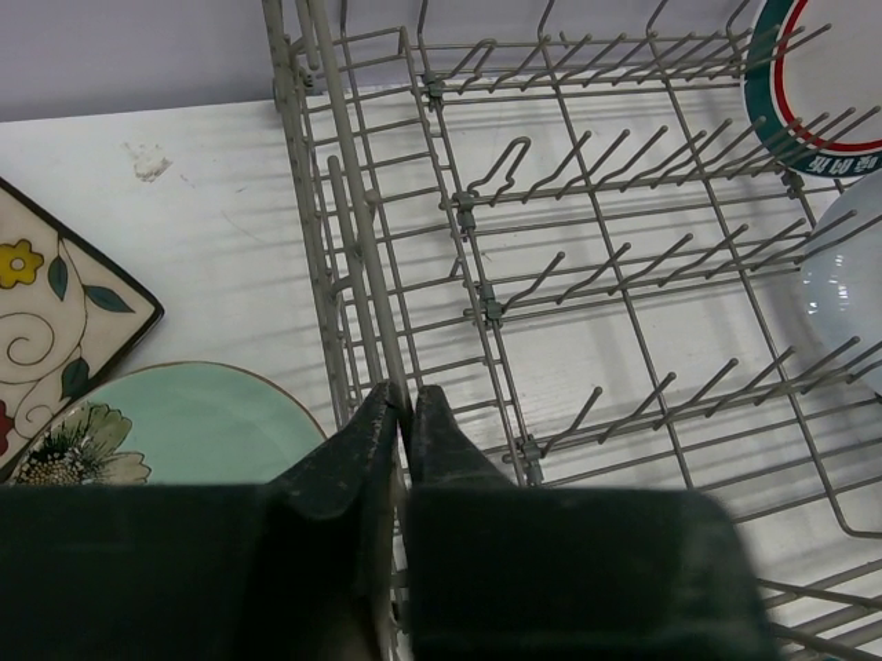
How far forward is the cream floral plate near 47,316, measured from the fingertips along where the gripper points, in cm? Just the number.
15.1
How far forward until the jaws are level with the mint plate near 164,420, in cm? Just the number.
9.4
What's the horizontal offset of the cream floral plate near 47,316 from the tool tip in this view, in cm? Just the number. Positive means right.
-25.0
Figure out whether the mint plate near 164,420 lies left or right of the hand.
left
